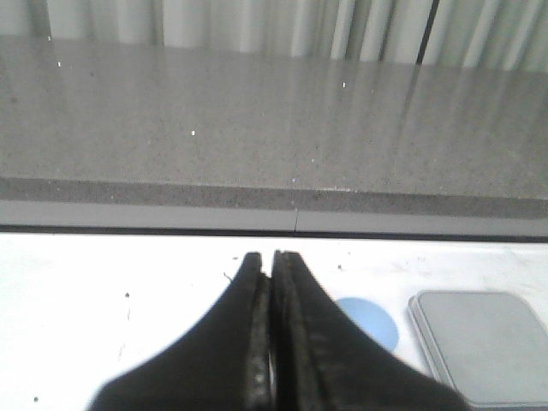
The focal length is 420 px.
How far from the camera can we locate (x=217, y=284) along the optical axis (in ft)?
1.79

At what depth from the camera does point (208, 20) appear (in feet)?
3.50

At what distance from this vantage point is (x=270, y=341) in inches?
3.96

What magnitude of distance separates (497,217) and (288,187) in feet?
1.06

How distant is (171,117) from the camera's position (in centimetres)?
72.7

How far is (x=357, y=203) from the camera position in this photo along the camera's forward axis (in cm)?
59.8

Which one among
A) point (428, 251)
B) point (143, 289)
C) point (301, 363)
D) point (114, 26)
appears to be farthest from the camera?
point (114, 26)

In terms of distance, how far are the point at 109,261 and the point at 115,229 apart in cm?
6.4

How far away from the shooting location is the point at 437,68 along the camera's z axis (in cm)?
112.5

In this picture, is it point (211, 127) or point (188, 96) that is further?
point (188, 96)

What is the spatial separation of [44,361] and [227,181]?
0.951 ft

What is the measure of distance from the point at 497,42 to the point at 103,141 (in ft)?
3.45

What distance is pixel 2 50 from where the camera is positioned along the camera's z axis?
0.95 m

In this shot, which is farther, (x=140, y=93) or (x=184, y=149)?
(x=140, y=93)

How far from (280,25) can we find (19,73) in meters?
0.61

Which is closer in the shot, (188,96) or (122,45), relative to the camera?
(188,96)

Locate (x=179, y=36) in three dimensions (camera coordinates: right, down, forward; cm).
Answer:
(-23.8, -37.5, 105.6)

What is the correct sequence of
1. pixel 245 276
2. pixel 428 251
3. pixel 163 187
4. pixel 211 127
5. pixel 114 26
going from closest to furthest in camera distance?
pixel 245 276, pixel 163 187, pixel 428 251, pixel 211 127, pixel 114 26

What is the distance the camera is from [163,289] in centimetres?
53.1

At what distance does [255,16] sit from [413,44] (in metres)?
0.42

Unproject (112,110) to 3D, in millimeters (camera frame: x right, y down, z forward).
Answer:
(-280, -131, 730)

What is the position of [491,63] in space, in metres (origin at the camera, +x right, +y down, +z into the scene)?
(0.604, -0.341, 1.177)

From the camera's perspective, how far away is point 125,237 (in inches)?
23.74
